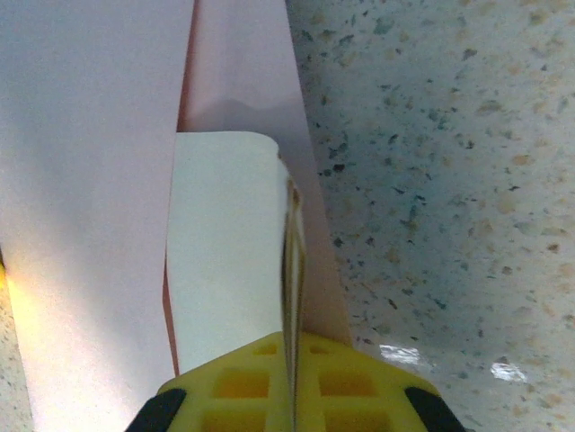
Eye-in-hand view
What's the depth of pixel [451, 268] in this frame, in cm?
8.8 cm
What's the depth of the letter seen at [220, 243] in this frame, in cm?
10.9 cm
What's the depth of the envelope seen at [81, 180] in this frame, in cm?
12.6 cm
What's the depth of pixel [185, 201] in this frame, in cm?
11.1 cm
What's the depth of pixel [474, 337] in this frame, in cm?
9.0 cm
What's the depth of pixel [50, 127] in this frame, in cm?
12.5 cm
